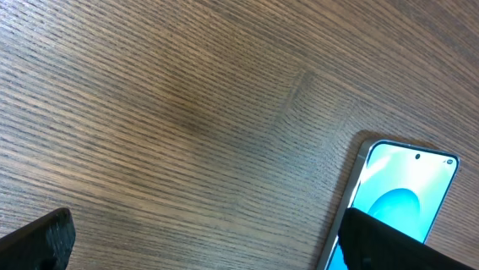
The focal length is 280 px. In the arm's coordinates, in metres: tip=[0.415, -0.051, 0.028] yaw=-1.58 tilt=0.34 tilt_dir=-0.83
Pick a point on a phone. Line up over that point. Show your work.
Phone: at (403, 173)
Spot straight below the gripper: (186, 176)
Error right in the picture ≈ 0.127 m
Error up in the picture ≈ -0.007 m
Picture right, in the arm's axes = (cos(yaw), sin(yaw)) = (cos(-1.58), sin(-1.58)) = (-0.009, -1.000)
Picture up, in the arm's axes = (-sin(yaw), cos(yaw)) = (1.000, -0.009)
Move = error right × picture right + error up × picture up = 0.127 × (-0.009, -1.000) + (-0.007) × (1.000, -0.009) = (-0.008, -0.127) m
Target = tip + move = (0.415, -0.051) + (-0.008, -0.127) = (0.407, -0.178) m
Distance to move = √((-0.008)² + (-0.127)²) = 0.127 m
Lined up before the move (within 0.02 m)? 0.127 ≥ 0.02, so no
